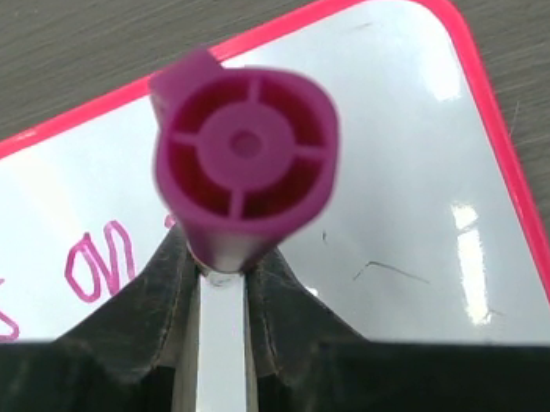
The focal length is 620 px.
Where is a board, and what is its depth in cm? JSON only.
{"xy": [405, 138], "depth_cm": 18.1}
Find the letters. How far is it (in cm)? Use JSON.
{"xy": [96, 265], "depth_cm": 21.0}
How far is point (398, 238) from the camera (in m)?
0.186
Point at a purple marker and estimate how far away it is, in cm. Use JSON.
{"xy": [246, 163], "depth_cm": 5.5}
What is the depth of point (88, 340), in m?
0.080
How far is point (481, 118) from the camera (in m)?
0.176
